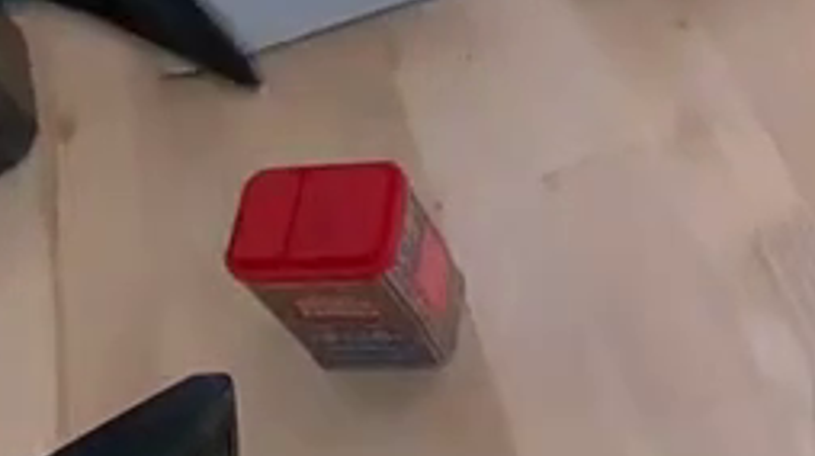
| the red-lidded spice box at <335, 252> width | 3.4 inches. |
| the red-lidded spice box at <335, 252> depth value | 14.2 inches. |
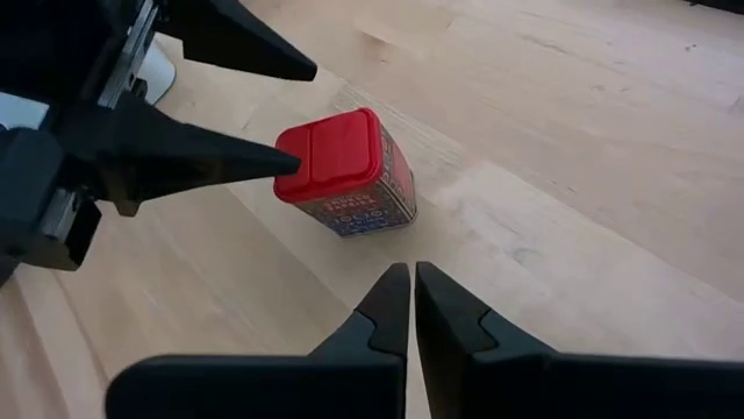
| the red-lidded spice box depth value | 7.9 inches. |
